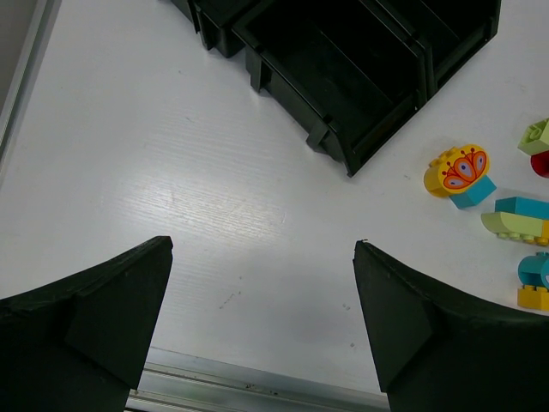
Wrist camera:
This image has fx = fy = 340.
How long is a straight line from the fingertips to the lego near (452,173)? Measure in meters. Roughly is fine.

About 0.29 meters

